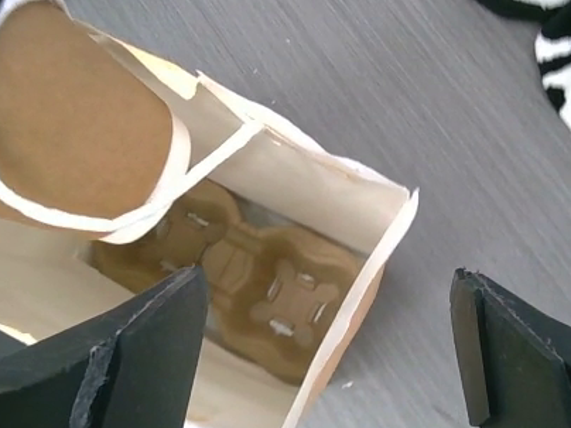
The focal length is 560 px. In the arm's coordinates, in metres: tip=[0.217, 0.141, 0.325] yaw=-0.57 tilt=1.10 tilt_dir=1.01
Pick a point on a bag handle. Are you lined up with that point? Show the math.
Bag handle: at (122, 228)
Where the gripper would land, going straight down: (346, 327)
Offset right in the image ≈ -0.079 m
Offset up in the image ≈ 0.027 m
Image right, in the arm's axes = (cos(yaw), sin(yaw)) = (cos(-0.57), sin(-0.57)) = (0.842, -0.540)
Image up, in the arm's axes = (-sin(yaw), cos(yaw)) = (0.540, 0.842)
Move = offset right × image right + offset up × image up = -0.079 × (0.842, -0.540) + 0.027 × (0.540, 0.842) = (-0.052, 0.065) m
Goal = tip + move = (0.217, 0.141) + (-0.052, 0.065) = (0.165, 0.206) m
Length of the move = √((-0.052)² + 0.065²) = 0.083 m
Lined up (within 0.02 m)? 0.083 ≥ 0.02, so no
